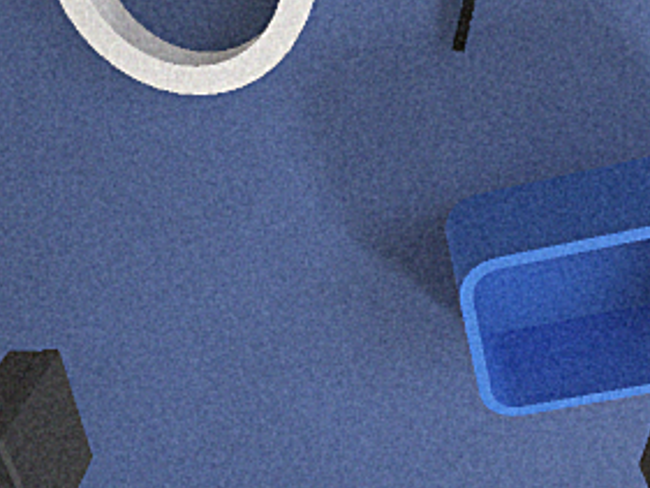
camera depth of the bin at pixel column 623, row 290 - 319 mm
camera depth of the surface at column 183, row 218 - 319 mm
farthest of the surface at column 364, row 98 and the surface at column 325, row 329 - the surface at column 325, row 329
depth at the surface at column 473, row 479 - 401 mm
